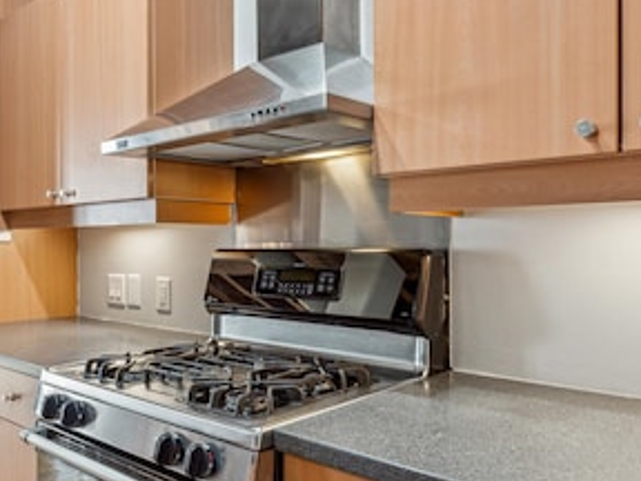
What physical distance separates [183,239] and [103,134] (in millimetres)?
476

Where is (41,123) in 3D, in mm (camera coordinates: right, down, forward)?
(-1004, -413, 2297)

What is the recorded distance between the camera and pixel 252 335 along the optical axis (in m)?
1.98

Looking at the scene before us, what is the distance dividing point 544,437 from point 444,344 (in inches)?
21.0

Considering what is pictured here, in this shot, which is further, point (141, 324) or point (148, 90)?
point (141, 324)

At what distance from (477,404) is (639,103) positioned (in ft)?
2.04

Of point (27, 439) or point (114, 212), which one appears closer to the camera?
point (27, 439)

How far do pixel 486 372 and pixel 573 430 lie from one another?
1.40 ft

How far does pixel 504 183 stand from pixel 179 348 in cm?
106

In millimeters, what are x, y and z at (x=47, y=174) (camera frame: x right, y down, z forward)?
(-968, -227, 2258)

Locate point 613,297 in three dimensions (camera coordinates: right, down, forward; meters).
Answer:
(0.60, 0.12, 1.38)

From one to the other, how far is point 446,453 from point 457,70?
693 mm

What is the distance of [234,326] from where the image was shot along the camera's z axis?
6.68ft

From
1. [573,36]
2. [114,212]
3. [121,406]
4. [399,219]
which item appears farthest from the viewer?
[114,212]

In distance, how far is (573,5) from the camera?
3.68 feet

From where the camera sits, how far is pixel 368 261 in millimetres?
1694

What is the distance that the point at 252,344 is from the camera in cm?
196

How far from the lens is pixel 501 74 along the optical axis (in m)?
1.19

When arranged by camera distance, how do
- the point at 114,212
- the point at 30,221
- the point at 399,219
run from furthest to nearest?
the point at 30,221 > the point at 114,212 > the point at 399,219

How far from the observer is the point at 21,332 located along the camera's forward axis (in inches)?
90.0

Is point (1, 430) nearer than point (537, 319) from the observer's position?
No

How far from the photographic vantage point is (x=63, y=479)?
149 cm

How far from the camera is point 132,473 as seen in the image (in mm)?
1316
